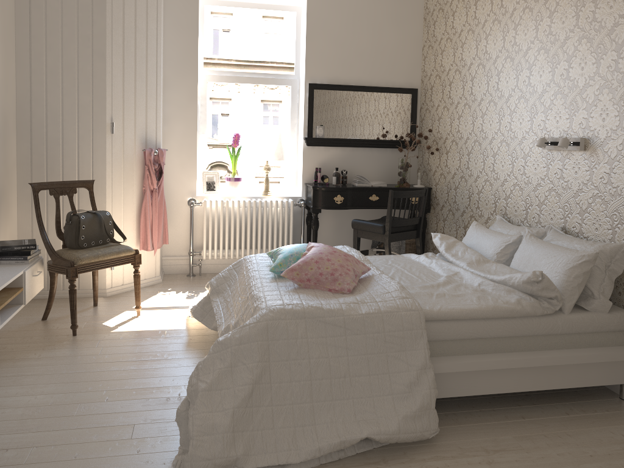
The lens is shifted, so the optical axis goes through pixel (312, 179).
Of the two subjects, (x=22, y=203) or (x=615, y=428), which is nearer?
(x=615, y=428)

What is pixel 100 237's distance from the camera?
3.52 m

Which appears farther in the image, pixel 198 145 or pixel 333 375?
pixel 198 145

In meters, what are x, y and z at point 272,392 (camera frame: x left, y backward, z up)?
(0.15, -2.08, -0.82)

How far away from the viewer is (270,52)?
5.09 metres

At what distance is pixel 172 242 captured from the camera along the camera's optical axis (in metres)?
4.76

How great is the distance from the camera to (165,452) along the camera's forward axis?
81.2 inches

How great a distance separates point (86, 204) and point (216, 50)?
6.17ft

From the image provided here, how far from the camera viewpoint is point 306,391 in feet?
6.92

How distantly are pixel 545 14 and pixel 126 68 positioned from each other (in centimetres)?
295

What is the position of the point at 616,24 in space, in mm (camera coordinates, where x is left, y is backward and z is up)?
(-1540, -2716, 784)

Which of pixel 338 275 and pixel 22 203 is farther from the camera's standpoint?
pixel 22 203

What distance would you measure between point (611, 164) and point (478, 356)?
4.02 feet

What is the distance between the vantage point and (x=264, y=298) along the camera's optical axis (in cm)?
239

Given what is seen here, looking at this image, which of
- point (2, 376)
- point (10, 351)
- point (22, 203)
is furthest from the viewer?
point (22, 203)

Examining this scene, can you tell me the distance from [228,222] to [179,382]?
2.28 meters

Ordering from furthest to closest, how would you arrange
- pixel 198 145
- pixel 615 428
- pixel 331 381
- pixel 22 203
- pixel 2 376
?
pixel 198 145 → pixel 22 203 → pixel 2 376 → pixel 615 428 → pixel 331 381

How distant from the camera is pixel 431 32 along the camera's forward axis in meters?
4.89

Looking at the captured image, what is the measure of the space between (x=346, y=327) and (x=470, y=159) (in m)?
2.35

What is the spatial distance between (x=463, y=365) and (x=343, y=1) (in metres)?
3.58

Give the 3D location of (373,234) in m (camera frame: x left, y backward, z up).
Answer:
(-0.48, -4.20, -0.43)

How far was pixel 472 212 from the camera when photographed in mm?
4122

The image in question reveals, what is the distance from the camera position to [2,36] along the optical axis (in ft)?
11.6
